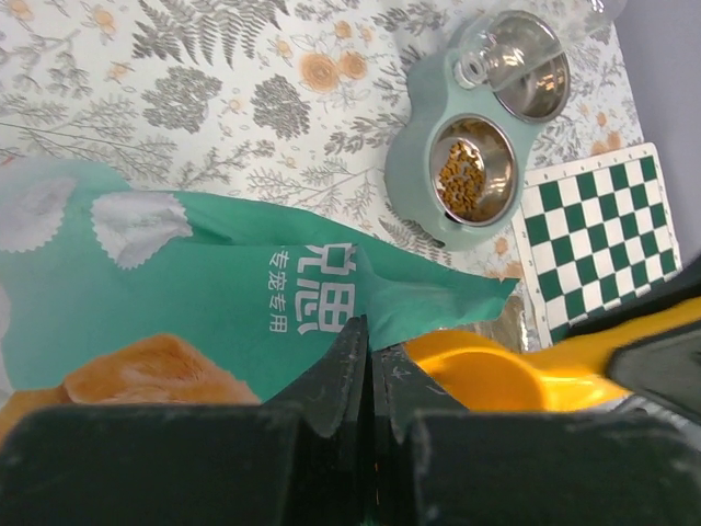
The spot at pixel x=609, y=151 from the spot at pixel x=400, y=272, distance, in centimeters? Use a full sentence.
Measured point to point, the spot at pixel x=609, y=151 and the spot at pixel x=400, y=272 are 64.8 cm apart.
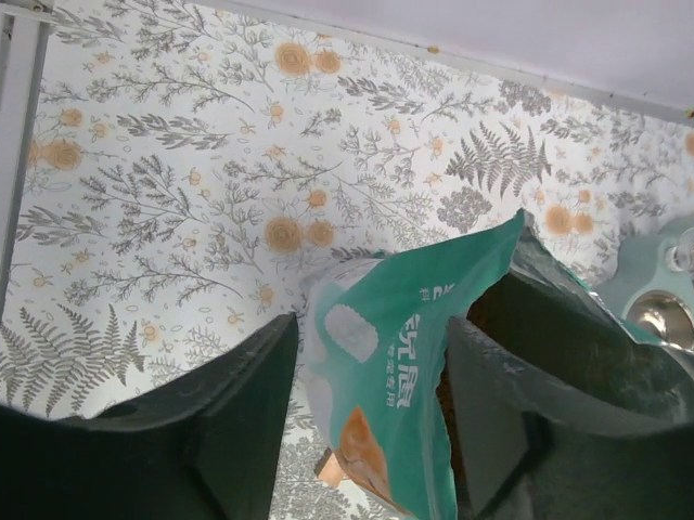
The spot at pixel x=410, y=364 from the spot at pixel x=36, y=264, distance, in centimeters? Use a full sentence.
Measured point to point, the spot at pixel x=410, y=364 and the spot at pixel x=36, y=264 are 42.1 cm apart.
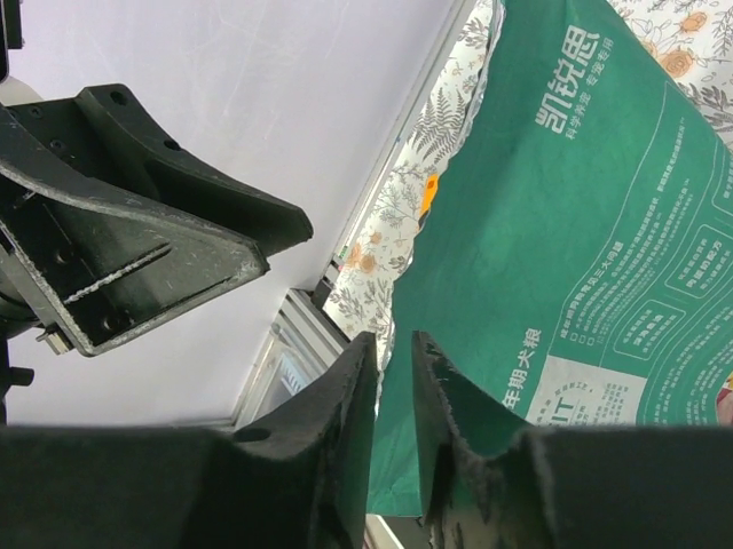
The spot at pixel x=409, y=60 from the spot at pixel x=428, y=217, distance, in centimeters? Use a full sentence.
Measured point to point, the spot at pixel x=409, y=60 and the spot at pixel x=428, y=217 are 63.6 cm apart.
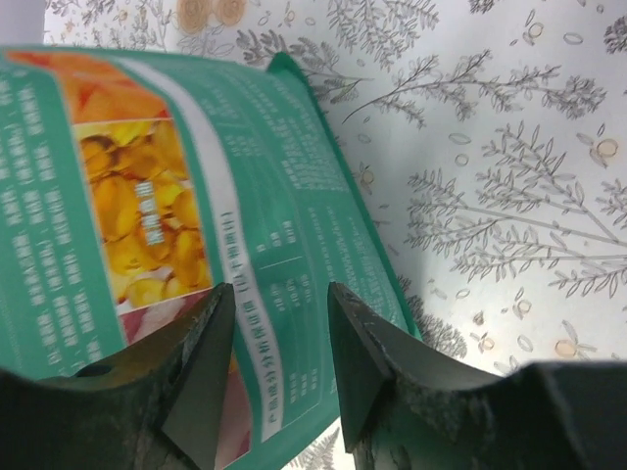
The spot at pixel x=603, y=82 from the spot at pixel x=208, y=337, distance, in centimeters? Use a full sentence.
Measured point to point, the spot at pixel x=603, y=82 and the spot at pixel x=208, y=337 are 20.4 cm apart.
